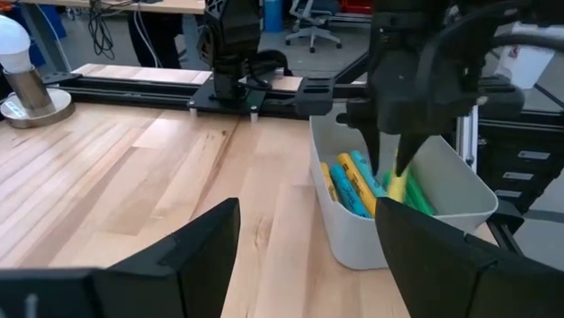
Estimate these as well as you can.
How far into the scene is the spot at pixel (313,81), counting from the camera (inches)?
approximately 10.8 inches
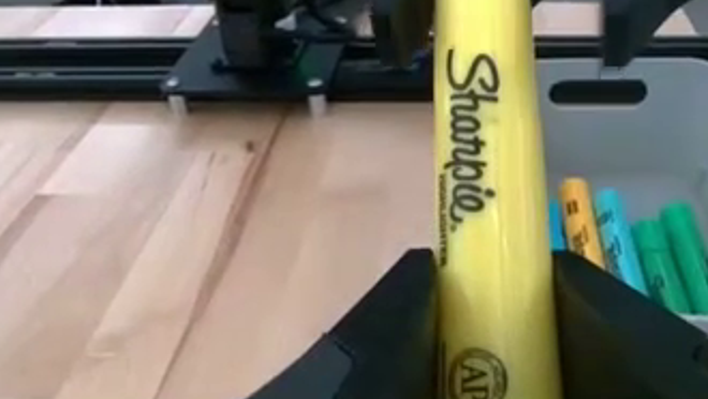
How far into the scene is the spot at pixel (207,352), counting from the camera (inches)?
approximately 13.9 inches
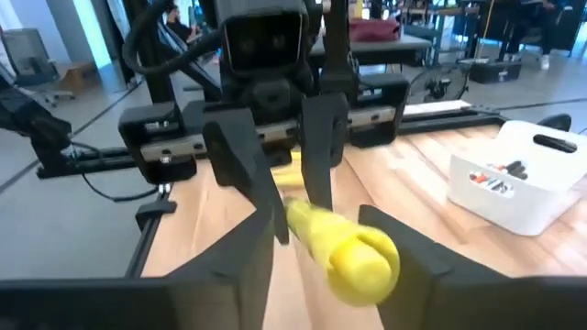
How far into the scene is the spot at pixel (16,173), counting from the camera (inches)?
approximately 96.7 inches
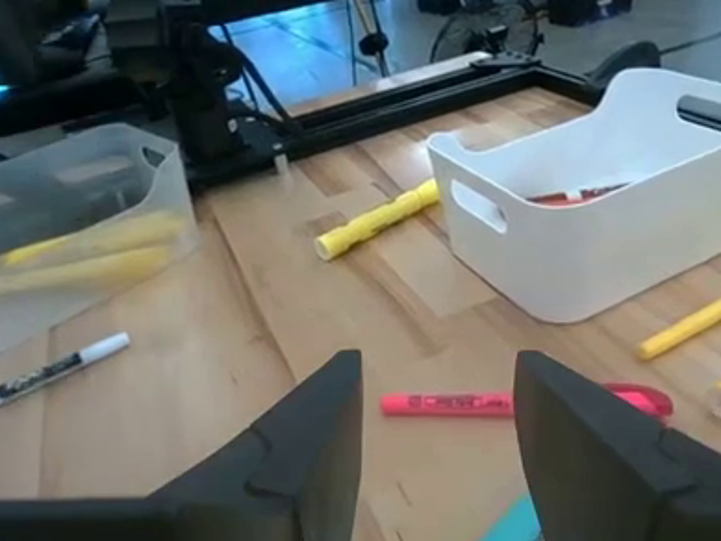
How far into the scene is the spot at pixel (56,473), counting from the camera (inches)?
approximately 12.3 inches
